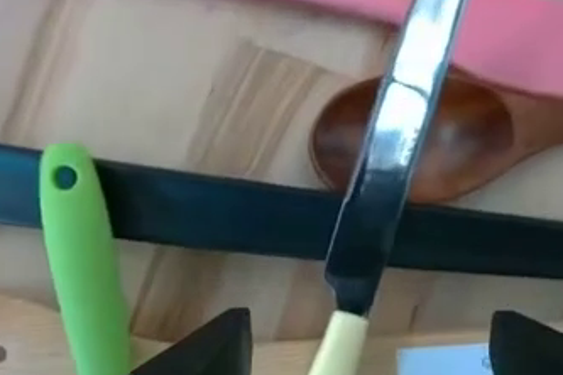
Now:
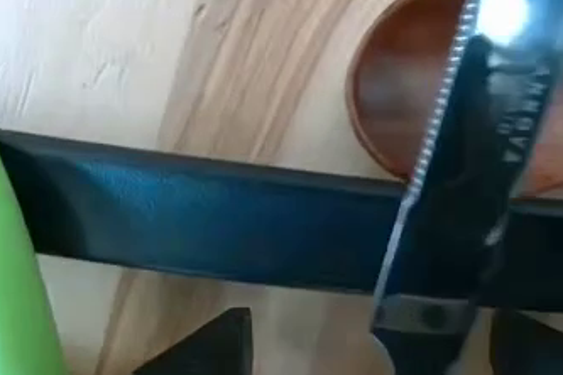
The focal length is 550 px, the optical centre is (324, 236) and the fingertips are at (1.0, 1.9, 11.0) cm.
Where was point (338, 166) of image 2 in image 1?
[301, 187]
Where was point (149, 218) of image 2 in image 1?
[190, 214]
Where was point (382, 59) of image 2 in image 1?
[330, 125]
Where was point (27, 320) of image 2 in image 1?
[104, 282]
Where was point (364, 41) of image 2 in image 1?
[319, 113]
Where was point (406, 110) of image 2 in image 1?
[344, 153]
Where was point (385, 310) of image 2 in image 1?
[333, 261]
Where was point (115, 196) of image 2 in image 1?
[169, 199]
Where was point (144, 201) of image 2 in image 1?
[187, 203]
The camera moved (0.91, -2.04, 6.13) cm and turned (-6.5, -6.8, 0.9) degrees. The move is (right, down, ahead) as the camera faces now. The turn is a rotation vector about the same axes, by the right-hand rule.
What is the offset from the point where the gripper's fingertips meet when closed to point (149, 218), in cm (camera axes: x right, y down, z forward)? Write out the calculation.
Match in image 1: (190, 214)
Lens distortion: small
Corrected for the turn = (190, 214) rotated by (6.5, 6.8, -0.9) degrees = (256, 154)
Shift in x = 256 - 149 = 107 px
Pixels from centre = 256 - 324 = -68 px
Depth = (focal length · move right - pixels from centre · move ahead) / shift = (550 · 0.91 - (-68) · 6.13) / 107 = (500.5 - (-416.84)) / 107 = 917.34 / 107 = 8.6 cm
Right of the camera = (x - centre x) · depth / focal length = (149 - 324) · 8.6 / 550 = -2.7 cm
Down from the camera = (y - centre y) · depth / focal length = (218 - 236) · 8.6 / 550 = -0.3 cm
Offset = (right, down, depth) - fingertips = (-2.7, -0.3, 8.6) - (1.0, 1.9, 11.0) = (-3.7, -2.2, -2.4) cm
Would closing now pinch that exact spot? no
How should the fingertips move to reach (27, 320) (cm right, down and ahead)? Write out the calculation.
Match in image 1: (104, 282)
Lens distortion: small
Corrected for the turn = (104, 282) rotated by (6.5, 6.8, -0.9) degrees = (177, 222)
Shift in x = 177 - 27 = 150 px
Pixels from centre = 177 - 324 = -147 px
Depth = (focal length · move right - pixels from centre · move ahead) / shift = (550 · 0.91 - (-147) · 6.13) / 150 = (500.5 - (-901.11)) / 150 = 1401.61 / 150 = 9.3 cm
Right of the camera = (x - centre x) · depth / focal length = (27 - 324) · 9.3 / 550 = -5.0 cm
Down from the camera = (y - centre y) · depth / focal length = (320 - 236) · 9.3 / 550 = 1.4 cm
Offset = (right, down, depth) - fingertips = (-5.0, 1.4, 9.3) - (1.0, 1.9, 11.0) = (-6.0, -0.5, -1.7) cm
Would closing now pinch that exact spot? no
